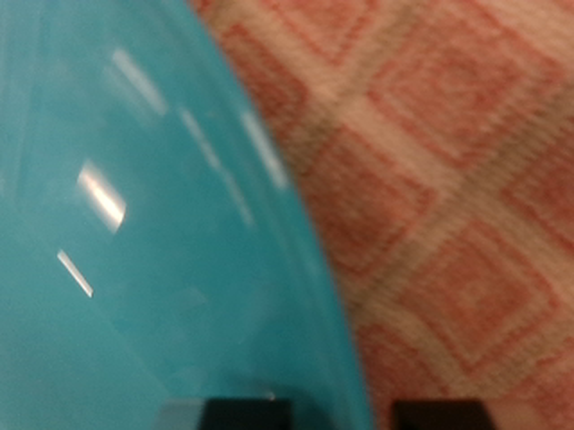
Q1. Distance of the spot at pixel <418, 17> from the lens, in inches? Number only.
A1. 2.7

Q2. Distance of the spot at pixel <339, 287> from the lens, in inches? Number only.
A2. 3.2

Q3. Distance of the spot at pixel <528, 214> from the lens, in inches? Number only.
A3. 2.8

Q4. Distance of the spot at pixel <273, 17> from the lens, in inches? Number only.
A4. 3.0

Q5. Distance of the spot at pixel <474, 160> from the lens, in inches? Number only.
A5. 2.8

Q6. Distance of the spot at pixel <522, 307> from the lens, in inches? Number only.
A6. 2.9

